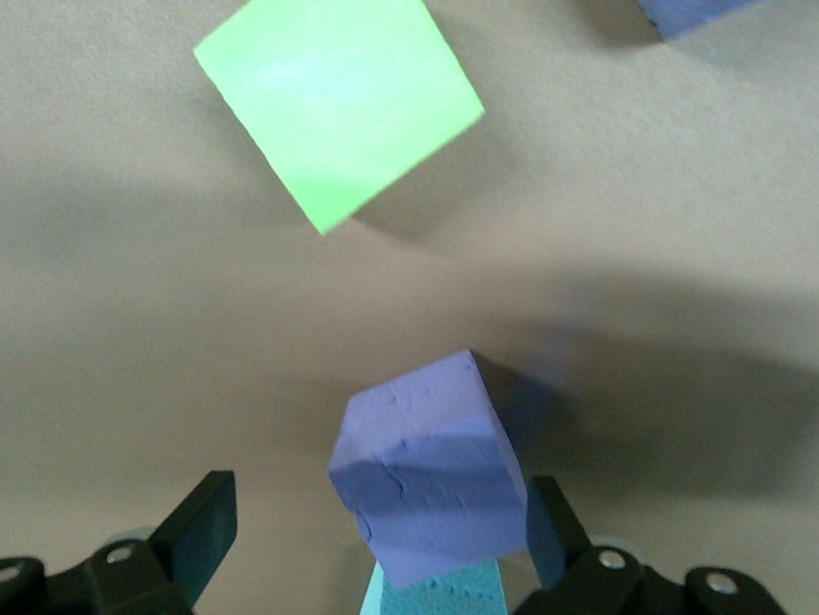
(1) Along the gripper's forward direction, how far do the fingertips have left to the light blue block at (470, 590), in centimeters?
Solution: approximately 4.3 centimeters
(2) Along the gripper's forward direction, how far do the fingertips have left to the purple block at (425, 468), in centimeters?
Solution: approximately 0.6 centimeters
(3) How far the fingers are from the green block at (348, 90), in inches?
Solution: approximately 5.0 inches
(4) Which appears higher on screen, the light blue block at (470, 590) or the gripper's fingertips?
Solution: the gripper's fingertips
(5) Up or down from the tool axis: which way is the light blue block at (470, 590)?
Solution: down
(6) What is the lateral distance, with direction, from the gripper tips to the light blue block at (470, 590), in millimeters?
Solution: right by 35 millimeters
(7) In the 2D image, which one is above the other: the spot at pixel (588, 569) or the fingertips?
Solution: the fingertips
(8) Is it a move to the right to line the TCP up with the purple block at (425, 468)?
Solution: yes
